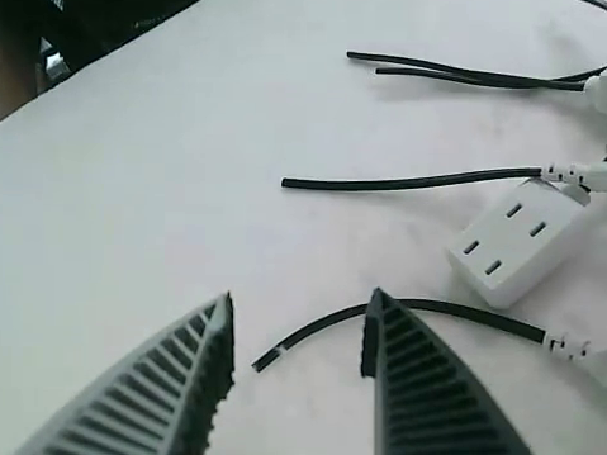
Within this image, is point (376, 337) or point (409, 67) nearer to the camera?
point (376, 337)

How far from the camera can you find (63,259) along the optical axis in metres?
0.335

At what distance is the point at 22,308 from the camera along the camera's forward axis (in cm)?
32.6

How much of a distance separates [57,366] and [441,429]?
0.258 meters

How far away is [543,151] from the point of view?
0.258m

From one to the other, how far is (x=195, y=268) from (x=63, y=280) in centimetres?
8.9

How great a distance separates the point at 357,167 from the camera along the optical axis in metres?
0.289

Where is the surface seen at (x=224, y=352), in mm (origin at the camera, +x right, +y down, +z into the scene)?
(-16, 26, 118)

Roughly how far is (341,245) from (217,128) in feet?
0.405

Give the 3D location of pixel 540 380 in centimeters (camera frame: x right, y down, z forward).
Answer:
(8.4, 5.4, 21.3)

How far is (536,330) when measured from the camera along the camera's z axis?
0.219 meters

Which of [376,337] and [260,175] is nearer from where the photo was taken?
[376,337]

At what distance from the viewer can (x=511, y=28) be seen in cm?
30.1

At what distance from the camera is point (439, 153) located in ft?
0.906

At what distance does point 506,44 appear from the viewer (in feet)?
0.973

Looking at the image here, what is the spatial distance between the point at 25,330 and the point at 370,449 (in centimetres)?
20.7

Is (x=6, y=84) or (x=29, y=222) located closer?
(x=29, y=222)

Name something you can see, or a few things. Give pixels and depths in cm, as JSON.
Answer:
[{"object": "white table", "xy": [114, 192], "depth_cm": 34.9}]
